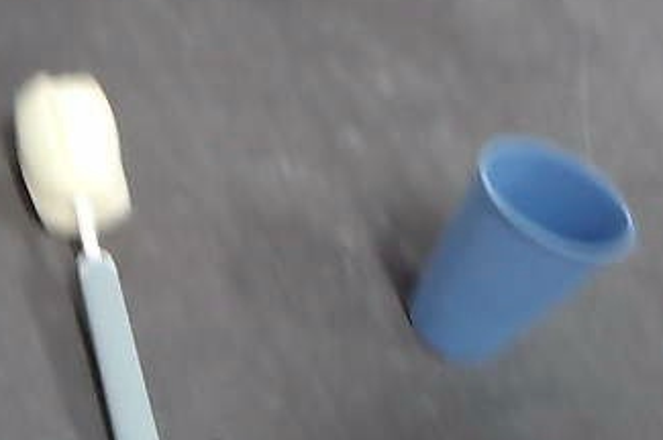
### What's the range from the camera to the cup, in centimetres? Round it.
45 centimetres.

### teleop here, will the cup fit between the pads at 11 centimetres open? (yes/no)
Yes

### What would a ruler say the cup is, lengthwise, in centimetres? Round it.
12 centimetres end to end.

